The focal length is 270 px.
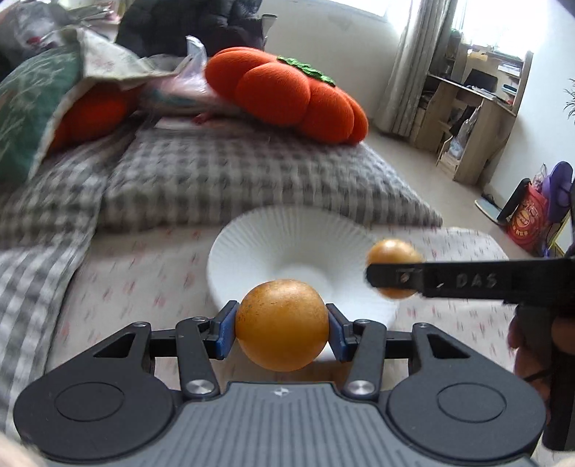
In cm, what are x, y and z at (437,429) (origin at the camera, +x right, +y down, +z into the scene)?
(3.2, 4.1, 4.0)

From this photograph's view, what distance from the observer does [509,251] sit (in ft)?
3.754

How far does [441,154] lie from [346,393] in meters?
2.249

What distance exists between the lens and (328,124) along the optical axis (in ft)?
1.503

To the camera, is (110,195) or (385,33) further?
(385,33)

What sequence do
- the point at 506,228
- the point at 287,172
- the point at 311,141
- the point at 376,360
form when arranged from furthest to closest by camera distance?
the point at 506,228, the point at 311,141, the point at 287,172, the point at 376,360

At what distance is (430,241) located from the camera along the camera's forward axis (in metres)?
0.441

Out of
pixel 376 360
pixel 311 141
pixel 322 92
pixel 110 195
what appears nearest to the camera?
pixel 376 360

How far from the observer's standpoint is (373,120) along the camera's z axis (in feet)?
7.369

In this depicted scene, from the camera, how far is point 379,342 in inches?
3.32

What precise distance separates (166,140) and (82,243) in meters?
0.234

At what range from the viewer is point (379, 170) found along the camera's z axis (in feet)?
1.546

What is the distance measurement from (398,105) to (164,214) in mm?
2275

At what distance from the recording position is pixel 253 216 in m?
0.339

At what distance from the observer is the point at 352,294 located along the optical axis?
0.300m

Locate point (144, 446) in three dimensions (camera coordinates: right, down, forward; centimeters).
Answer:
(-2.8, 4.2, 3.6)

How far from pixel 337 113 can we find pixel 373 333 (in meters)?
0.444

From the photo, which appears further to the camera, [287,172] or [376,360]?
[287,172]

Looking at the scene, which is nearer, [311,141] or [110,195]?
[110,195]

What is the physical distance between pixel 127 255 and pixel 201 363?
29.7 centimetres

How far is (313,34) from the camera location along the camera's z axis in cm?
175.0

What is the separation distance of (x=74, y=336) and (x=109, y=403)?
256 millimetres

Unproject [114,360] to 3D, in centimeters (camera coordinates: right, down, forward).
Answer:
(-5.0, 3.6, 6.1)
